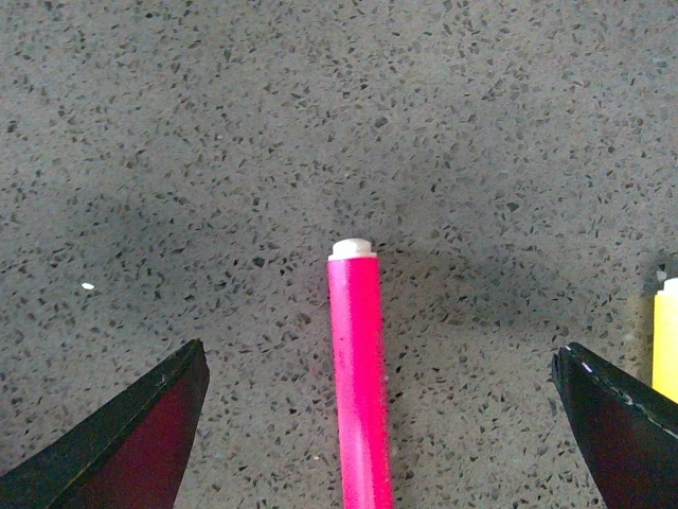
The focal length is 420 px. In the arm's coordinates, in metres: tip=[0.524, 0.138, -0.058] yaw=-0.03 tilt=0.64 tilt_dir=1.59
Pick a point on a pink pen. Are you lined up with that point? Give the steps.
Pink pen: at (354, 264)
Spot straight below the gripper: (369, 345)
Offset right in the image ~ -0.005 m
Offset up in the image ~ 0.024 m
Image right, in the arm's axes = (cos(yaw), sin(yaw)) = (cos(-0.03), sin(-0.03)) = (1.000, -0.030)
Image up, in the arm's axes = (-sin(yaw), cos(yaw)) = (0.030, 1.000)
Move = offset right * image right + offset up * image up = -0.005 * (1.000, -0.030) + 0.024 * (0.030, 1.000) = (-0.004, 0.024) m
Target = tip + move = (0.524, 0.138) + (-0.004, 0.024) = (0.520, 0.162) m
Distance to move = sqrt((-0.004)**2 + 0.024**2) = 0.024 m
Lined up (within 0.02 m)? 0.024 >= 0.02, so no
